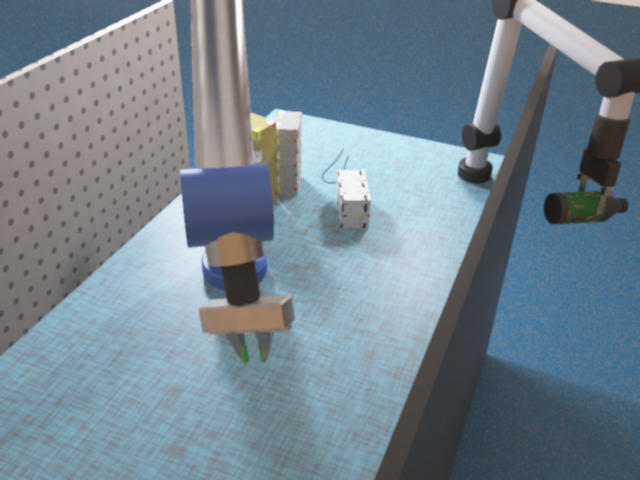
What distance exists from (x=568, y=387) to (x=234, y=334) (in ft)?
4.997

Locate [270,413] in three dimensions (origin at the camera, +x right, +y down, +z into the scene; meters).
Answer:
(-0.079, 0.276, 1.073)

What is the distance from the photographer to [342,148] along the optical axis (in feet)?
5.862

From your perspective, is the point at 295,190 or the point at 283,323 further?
the point at 295,190

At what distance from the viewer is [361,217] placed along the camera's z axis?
147.8 centimetres

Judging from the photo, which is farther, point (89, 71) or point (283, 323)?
point (89, 71)

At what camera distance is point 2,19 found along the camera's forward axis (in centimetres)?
470.5

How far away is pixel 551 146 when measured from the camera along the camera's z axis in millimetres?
3365

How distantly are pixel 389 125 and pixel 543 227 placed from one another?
106.7 cm

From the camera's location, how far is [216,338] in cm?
120.6

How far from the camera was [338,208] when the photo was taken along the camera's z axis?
1.535 metres

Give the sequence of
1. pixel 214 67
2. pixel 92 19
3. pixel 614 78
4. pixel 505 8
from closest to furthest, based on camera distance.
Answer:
1. pixel 214 67
2. pixel 614 78
3. pixel 505 8
4. pixel 92 19

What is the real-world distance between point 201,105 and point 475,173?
3.029 feet

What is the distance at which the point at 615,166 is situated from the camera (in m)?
1.233

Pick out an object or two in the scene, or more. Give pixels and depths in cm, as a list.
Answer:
- box [353, 199]: 145.4 cm

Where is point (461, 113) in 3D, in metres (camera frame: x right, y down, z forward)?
(0.765, -0.684, 3.650)

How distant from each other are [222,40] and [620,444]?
1636 millimetres

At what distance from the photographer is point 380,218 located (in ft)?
5.013
